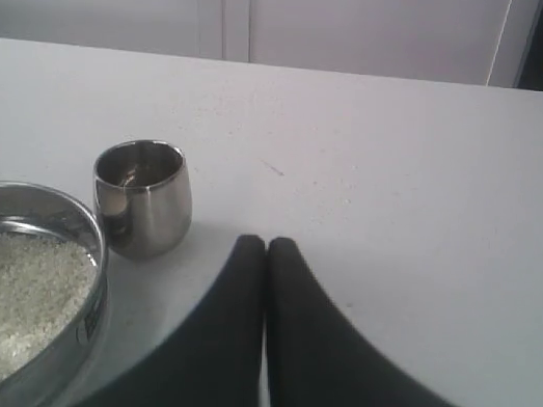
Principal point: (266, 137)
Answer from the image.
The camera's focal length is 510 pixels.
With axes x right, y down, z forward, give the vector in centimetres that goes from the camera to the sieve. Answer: (-10.9, 10.4, 31.1)
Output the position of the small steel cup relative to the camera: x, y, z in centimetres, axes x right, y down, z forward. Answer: (-9.2, 4.5, 38.3)
